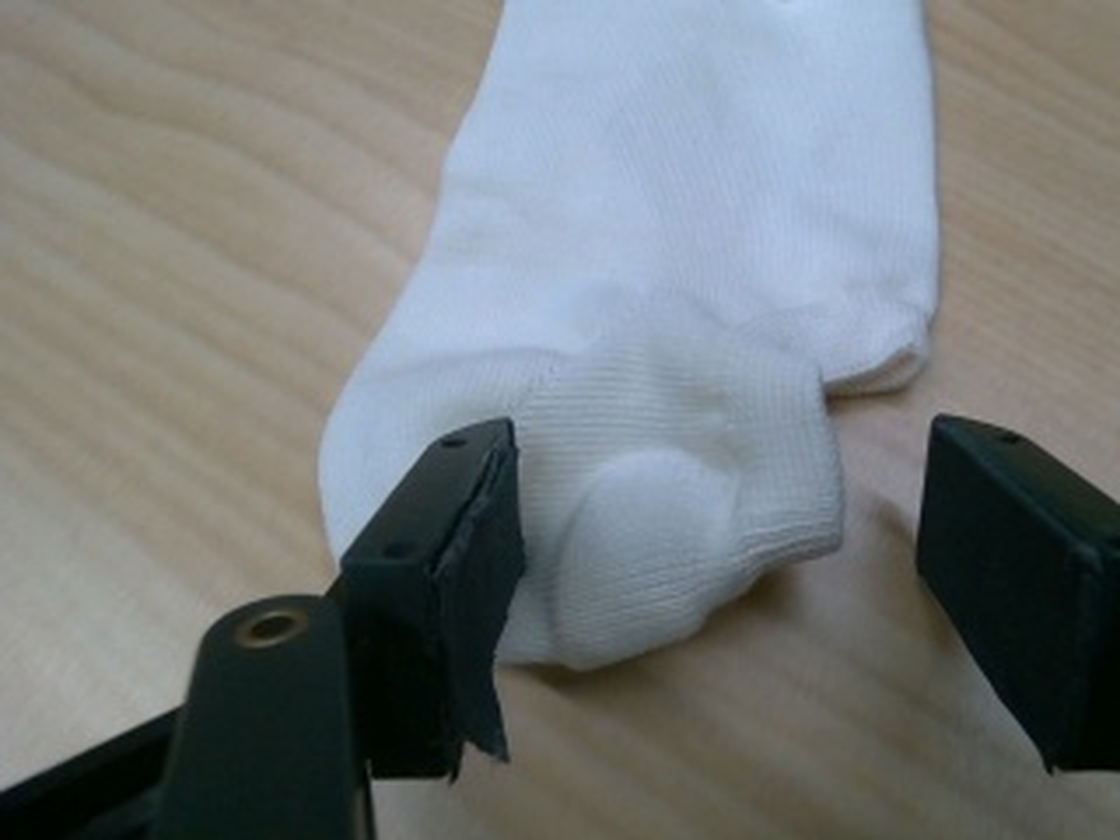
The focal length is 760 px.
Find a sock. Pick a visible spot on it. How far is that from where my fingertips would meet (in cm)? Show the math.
Where the fingertips would meet: at (717, 464), depth ≈ 11.2 cm
Sock: at (677, 278), depth ≈ 11.1 cm
Ahead = object depth − fingertip depth = 11.1 − 11.2 = -0.1 cm
Right of the fingertips ≈ -0.6 cm
Down from the fingertips ≈ -2.7 cm
Distance = √(ahead² + right² + down²) = √((-0.1)² + (-0.6)² + (-2.7)²) = 2.8 cm
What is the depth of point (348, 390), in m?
0.120
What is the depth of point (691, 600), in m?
0.086
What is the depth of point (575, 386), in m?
0.096
